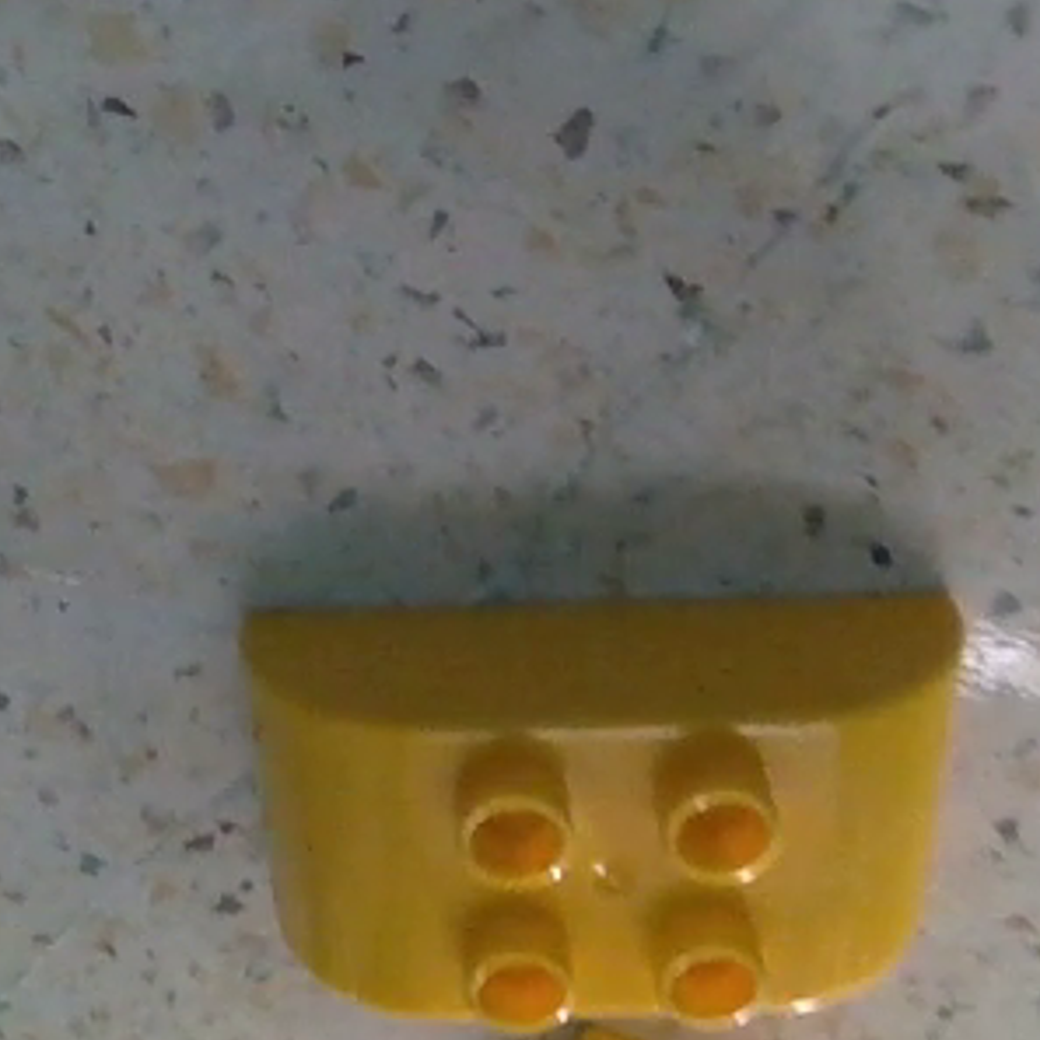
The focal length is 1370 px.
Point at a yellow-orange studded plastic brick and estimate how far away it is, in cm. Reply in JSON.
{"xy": [628, 807], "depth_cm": 10.8}
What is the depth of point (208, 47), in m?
0.099
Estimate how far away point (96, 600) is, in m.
0.121
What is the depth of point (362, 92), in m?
0.101
